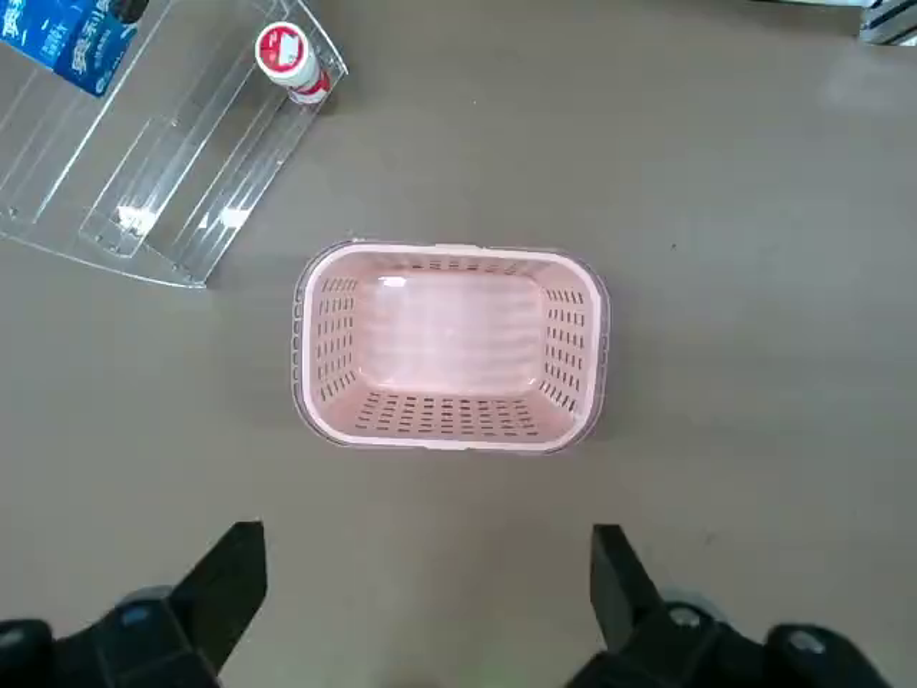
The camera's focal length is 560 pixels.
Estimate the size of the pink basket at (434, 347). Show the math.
Real span: about 29.7 cm
Edge pixels: (294, 341), (605, 353)
Span in the image = sqrt((605 - 294)^2 + (353 - 341)^2) = 311 px
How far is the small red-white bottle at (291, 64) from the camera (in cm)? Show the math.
Real span: about 5.2 cm
Edge pixels: (270, 78), (314, 51)
Span in the image = sqrt((314 - 270)^2 + (78 - 51)^2) = 52 px
Distance = focal length * real span / span in the image = 560 * 5.2 / 52 = 56.0 cm
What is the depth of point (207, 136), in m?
0.66
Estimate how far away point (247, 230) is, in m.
0.68
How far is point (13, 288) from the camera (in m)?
0.68
